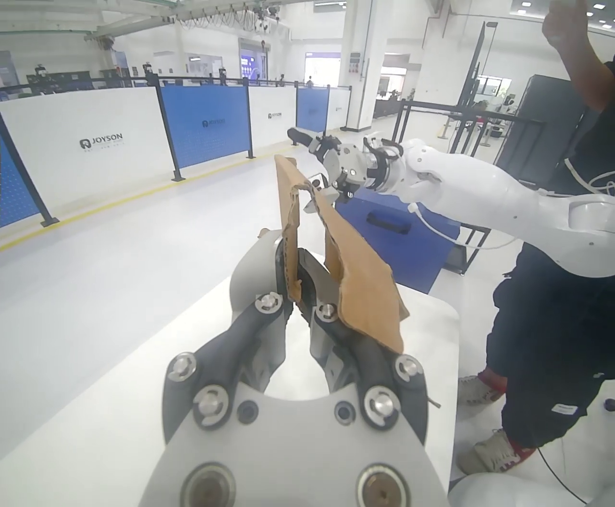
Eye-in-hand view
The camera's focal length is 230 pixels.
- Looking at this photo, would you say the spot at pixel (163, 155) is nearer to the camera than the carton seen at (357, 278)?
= Nope
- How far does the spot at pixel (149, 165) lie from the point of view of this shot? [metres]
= 2.748
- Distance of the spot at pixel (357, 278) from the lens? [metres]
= 0.090
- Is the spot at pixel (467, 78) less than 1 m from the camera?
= Nope
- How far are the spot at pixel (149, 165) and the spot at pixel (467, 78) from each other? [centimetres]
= 383.4
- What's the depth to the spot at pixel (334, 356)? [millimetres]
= 80
